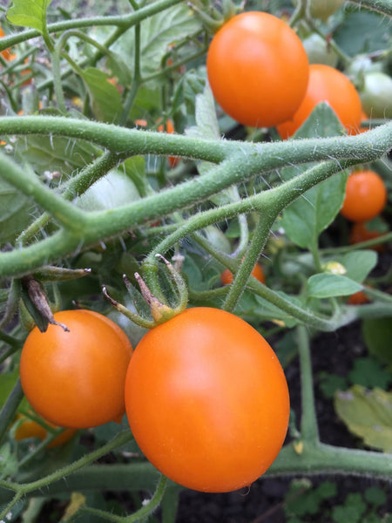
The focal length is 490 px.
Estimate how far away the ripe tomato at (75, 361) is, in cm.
9.4
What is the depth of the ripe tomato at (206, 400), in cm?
7.8
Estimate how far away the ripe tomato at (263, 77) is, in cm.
13.1
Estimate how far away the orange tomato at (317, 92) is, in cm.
15.0
